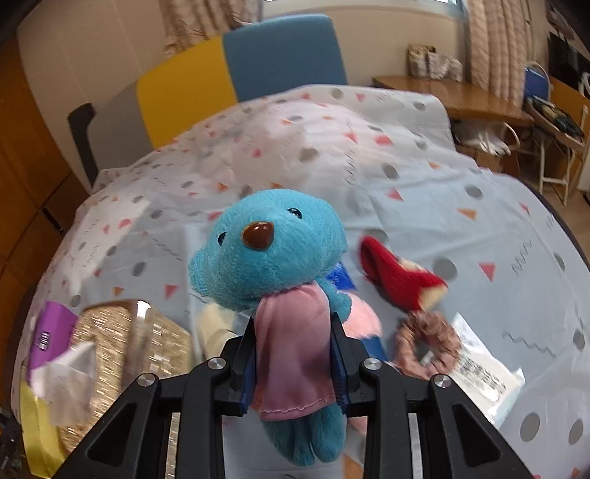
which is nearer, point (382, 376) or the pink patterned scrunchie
point (382, 376)
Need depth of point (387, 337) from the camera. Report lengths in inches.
around 7.9 in
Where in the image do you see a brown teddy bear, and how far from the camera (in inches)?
I can't spot any brown teddy bear.
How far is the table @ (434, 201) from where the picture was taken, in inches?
around 11.8 in
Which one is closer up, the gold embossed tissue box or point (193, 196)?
the gold embossed tissue box
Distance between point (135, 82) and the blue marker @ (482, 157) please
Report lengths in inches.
I don't see any blue marker in this image.
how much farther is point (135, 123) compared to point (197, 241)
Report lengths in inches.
around 14.7 in
